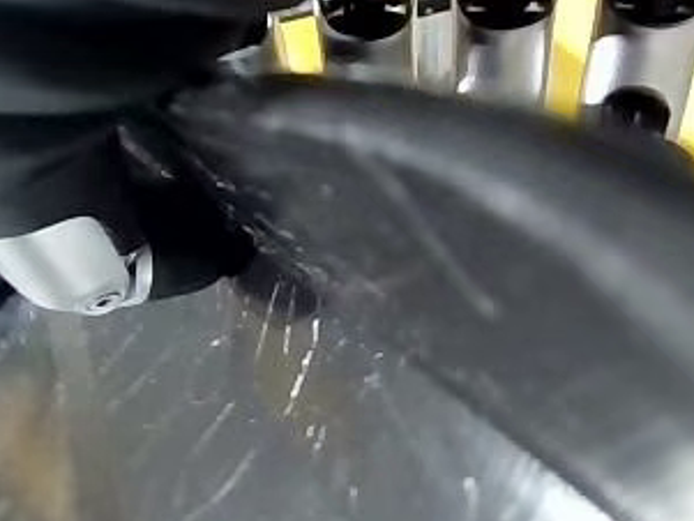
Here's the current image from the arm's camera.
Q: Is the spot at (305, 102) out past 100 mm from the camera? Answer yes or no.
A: No.
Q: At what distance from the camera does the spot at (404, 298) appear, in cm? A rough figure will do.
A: Approximately 10 cm.
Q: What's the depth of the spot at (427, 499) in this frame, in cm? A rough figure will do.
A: Approximately 17 cm.
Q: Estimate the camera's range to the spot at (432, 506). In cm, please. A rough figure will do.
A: Approximately 17 cm.
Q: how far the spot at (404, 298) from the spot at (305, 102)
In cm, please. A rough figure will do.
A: Approximately 3 cm.
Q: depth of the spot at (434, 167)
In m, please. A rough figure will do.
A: Approximately 0.07 m.
